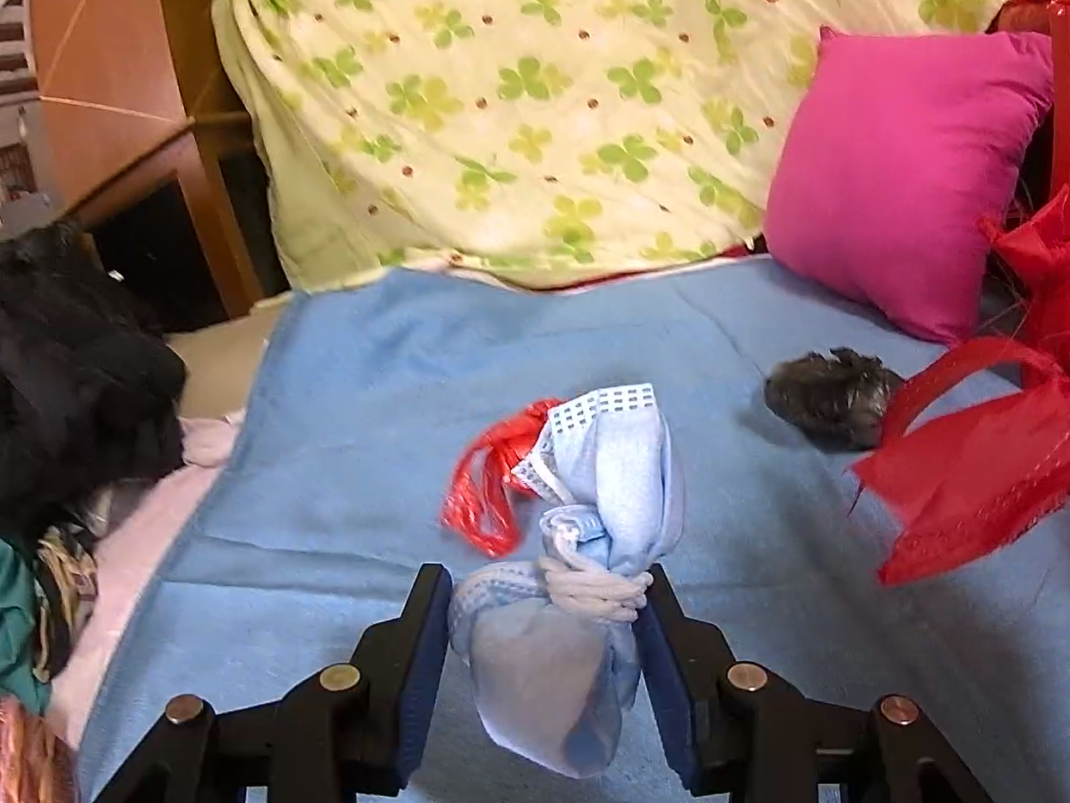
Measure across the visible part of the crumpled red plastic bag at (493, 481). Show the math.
Real span ≈ 8.8 cm
Opposite edges: (474, 548), (514, 414)
Apparent span = √((514 - 474)² + (548 - 414)²) = 140 px
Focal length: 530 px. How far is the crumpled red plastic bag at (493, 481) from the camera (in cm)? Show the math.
Distance = focal length · real span / apparent span = 530 · 8.8 / 140 = 33.3 cm
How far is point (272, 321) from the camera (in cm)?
69.8
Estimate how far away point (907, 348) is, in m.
0.390
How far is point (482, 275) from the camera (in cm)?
69.4
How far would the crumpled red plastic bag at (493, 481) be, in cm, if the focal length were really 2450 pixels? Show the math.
Distance = focal length · real span / apparent span = 2450 · 8.8 / 140 = 154.0 cm
